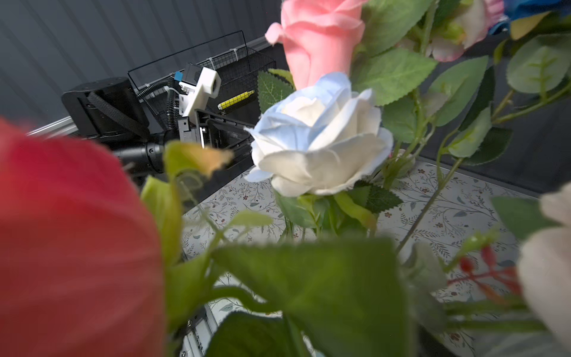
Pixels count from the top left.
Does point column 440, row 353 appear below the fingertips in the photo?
Yes.
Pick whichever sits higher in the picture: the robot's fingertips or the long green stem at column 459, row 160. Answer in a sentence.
In the picture, the long green stem at column 459, row 160 appears higher than the robot's fingertips.
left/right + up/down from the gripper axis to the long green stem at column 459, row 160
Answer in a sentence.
The in-plane displacement from the gripper axis to the long green stem at column 459, row 160 amounts to 6.0 inches right and 0.9 inches up.
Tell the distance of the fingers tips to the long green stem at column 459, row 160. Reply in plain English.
Straight-line range from the fingertips to the long green stem at column 459, row 160: 7.0 inches.
